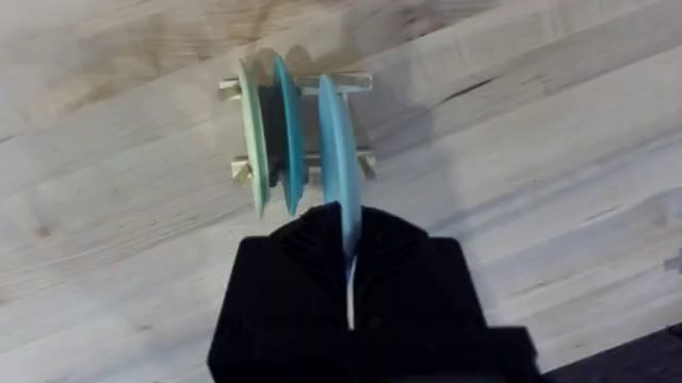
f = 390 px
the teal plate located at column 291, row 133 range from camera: 0.242 metres
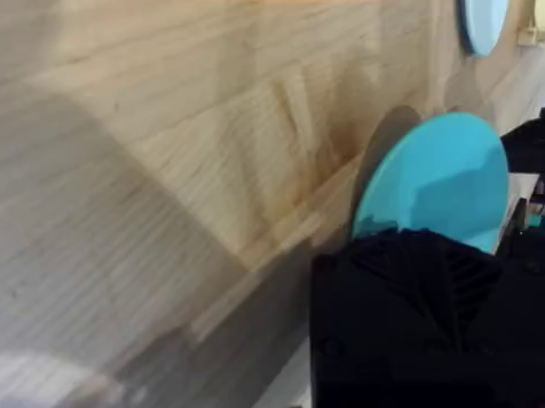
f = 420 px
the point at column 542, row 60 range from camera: 0.576 metres
